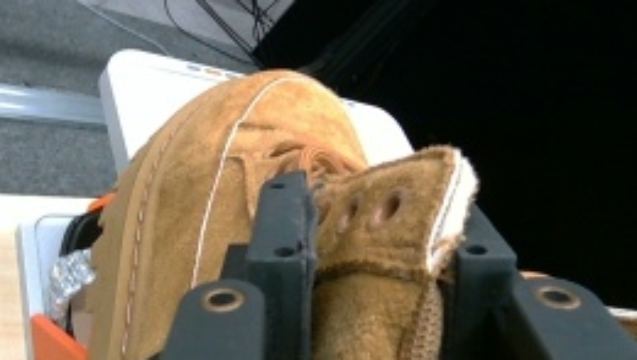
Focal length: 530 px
**Question:** how far is the point at (x=33, y=104) from the point at (x=447, y=67) in real life
Answer in cm.
**Answer:** around 92.2 centimeters

**Question:** The point at (x=96, y=231) and the point at (x=194, y=42): which one is nearer to the camera?
**Answer:** the point at (x=96, y=231)

**Question:** Give me the range from the camera to the point at (x=84, y=263). Answer in cm.
**Answer:** around 33.1 centimeters

